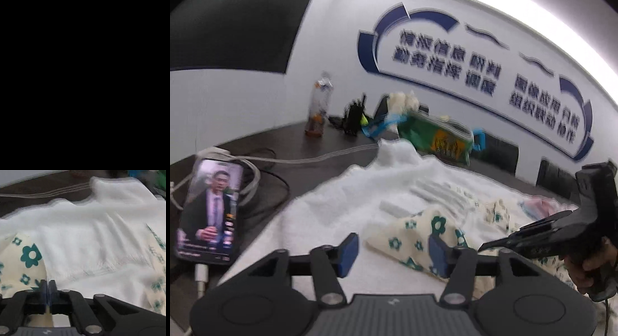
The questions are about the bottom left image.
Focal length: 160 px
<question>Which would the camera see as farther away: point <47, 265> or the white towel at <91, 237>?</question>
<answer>the white towel at <91, 237></answer>
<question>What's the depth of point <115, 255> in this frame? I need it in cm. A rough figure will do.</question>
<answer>29 cm</answer>
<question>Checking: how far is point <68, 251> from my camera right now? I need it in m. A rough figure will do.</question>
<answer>0.29 m</answer>
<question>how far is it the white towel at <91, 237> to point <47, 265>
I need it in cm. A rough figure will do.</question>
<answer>11 cm</answer>
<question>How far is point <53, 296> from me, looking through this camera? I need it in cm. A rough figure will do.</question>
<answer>10 cm</answer>
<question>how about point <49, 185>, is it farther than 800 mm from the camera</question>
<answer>nope</answer>
